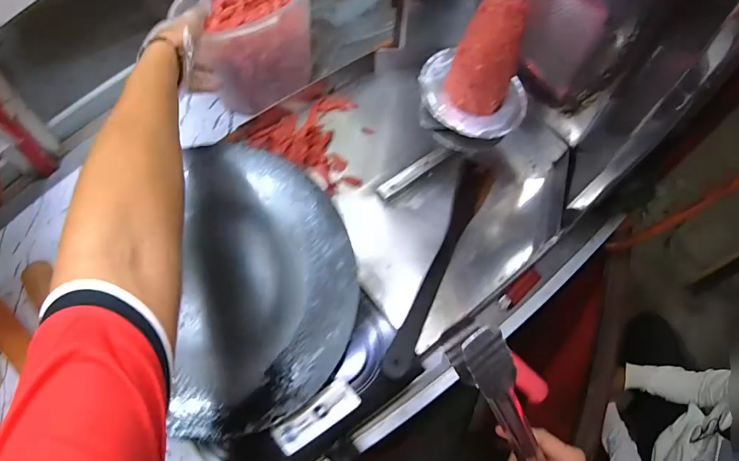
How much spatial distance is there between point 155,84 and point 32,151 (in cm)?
45.3

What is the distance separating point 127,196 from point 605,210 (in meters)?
0.67

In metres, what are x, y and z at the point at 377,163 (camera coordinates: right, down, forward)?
(0.017, -0.138, 0.907)

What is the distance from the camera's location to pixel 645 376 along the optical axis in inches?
41.34

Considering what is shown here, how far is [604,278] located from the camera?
677 millimetres

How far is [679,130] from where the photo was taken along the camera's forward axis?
571 mm

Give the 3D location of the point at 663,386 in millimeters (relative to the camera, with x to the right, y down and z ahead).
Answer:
(868, 436, 1027)

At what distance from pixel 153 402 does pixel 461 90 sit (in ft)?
1.44

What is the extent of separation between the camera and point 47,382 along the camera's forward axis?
6.57 inches

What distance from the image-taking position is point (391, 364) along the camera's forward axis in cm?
46.7

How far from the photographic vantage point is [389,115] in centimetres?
88.7

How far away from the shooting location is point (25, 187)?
627mm

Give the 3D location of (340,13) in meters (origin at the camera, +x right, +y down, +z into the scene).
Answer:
(-0.052, -0.448, 0.838)

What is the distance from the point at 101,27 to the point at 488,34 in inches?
35.03

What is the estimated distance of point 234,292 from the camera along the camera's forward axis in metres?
0.52

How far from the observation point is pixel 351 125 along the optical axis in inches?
34.37

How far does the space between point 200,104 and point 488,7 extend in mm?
526
